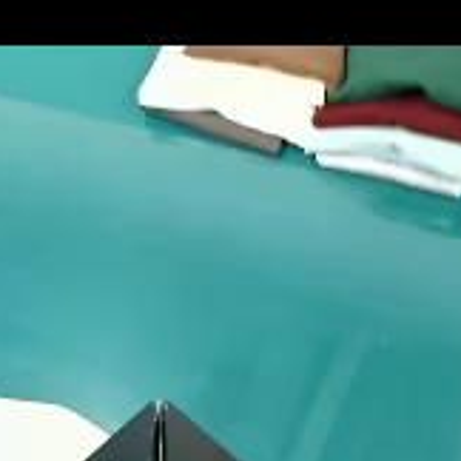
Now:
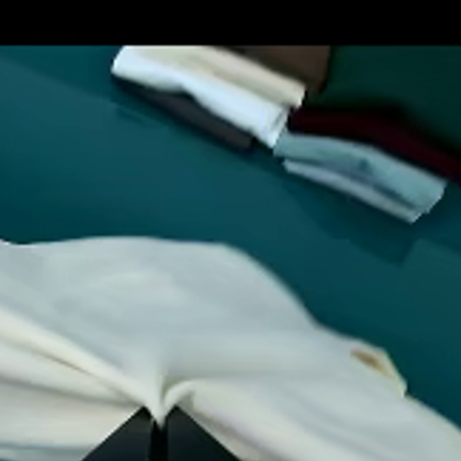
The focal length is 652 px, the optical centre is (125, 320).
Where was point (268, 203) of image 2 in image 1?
[306, 200]
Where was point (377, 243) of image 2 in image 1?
[423, 222]
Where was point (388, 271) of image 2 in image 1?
[439, 249]
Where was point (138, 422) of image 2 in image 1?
on the gripper
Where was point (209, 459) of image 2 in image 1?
on the gripper
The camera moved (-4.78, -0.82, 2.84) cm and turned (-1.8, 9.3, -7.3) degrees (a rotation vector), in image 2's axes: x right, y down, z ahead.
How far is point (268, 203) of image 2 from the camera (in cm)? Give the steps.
Match in image 1: (306, 200)
Lens distortion: small
With the camera's turn undone = (306, 200) rotated by (1.8, -9.3, 7.3) degrees = (211, 200)
Parallax in x = 211 - 268 = -57 px
Pixels from centre = 211 - 125 = 86 px
Depth = (focal length × move right - pixels from centre × move ahead) / parallax = (652 × (-4.78) - 86 × 2.84) / (-57) = (-3116.56 - 244.24) / (-57) = -3360.8 / (-57) = 59.0 cm
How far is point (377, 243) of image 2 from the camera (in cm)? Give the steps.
Match in image 1: (423, 222)
Lens distortion: small
With the camera's turn undone = (423, 222) rotated by (1.8, -9.3, 7.3) degrees = (315, 237)
Parallax in x = 315 - 377 = -62 px
Pixels from centre = 315 - 125 = 190 px
Depth = (focal length × move right - pixels from centre × move ahead) / parallax = (652 × (-4.78) - 190 × 2.84) / (-62) = (-3116.56 - 539.6) / (-62) = -3656.16 / (-62) = 59.0 cm
